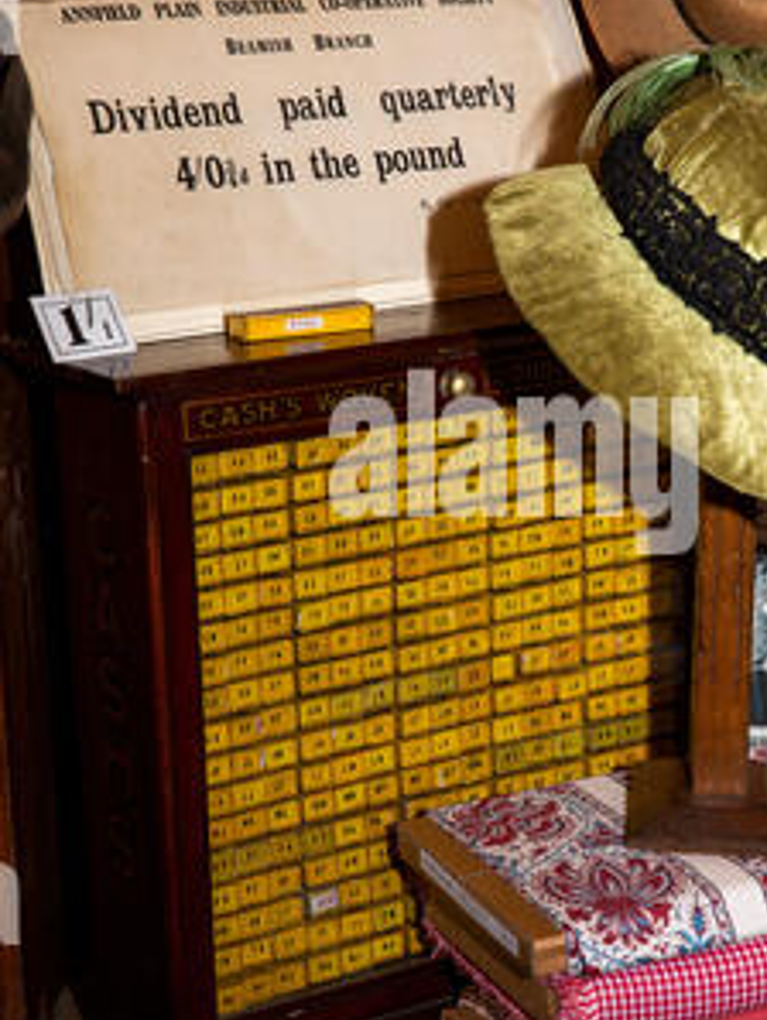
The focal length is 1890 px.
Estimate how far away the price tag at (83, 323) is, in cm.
131.3
